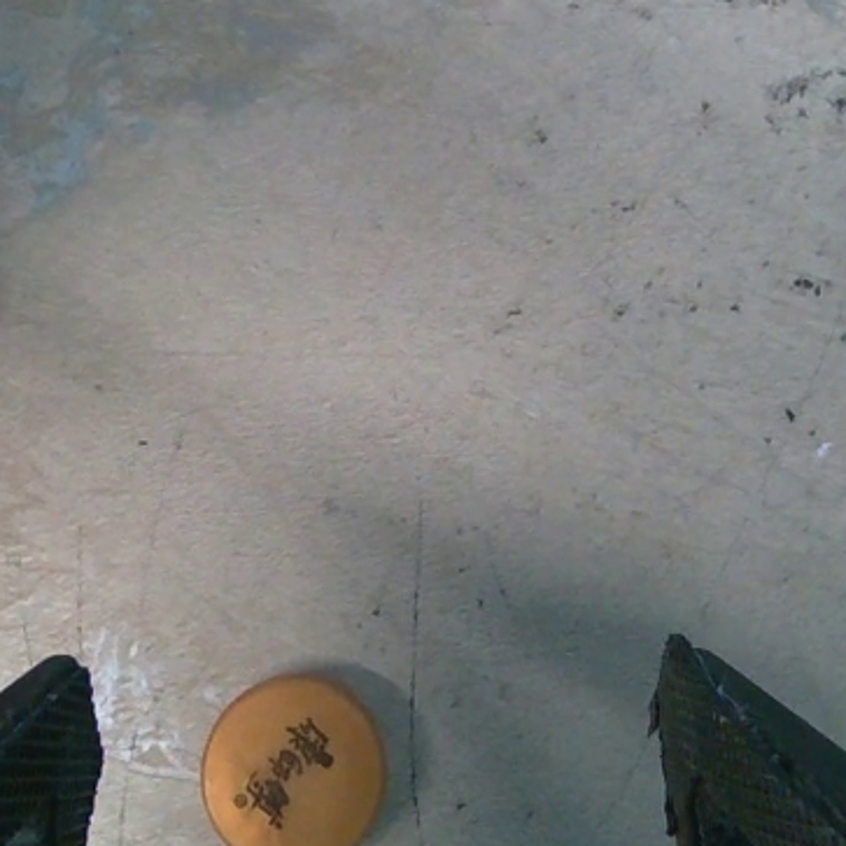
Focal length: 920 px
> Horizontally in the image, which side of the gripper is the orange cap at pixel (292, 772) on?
left
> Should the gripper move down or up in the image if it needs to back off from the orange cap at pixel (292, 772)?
up
